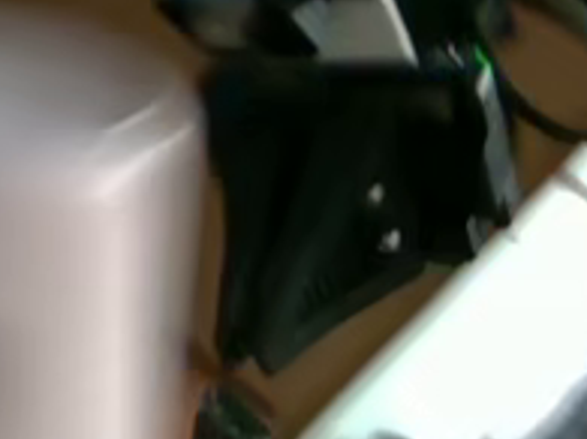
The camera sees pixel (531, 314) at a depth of 2.488 metres.
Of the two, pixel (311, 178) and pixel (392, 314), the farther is pixel (392, 314).
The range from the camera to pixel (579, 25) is 0.399 metres.
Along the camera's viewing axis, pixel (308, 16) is 0.306 metres out.
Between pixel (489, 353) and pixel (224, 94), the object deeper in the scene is pixel (489, 353).
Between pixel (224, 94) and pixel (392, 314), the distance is 0.794 metres.
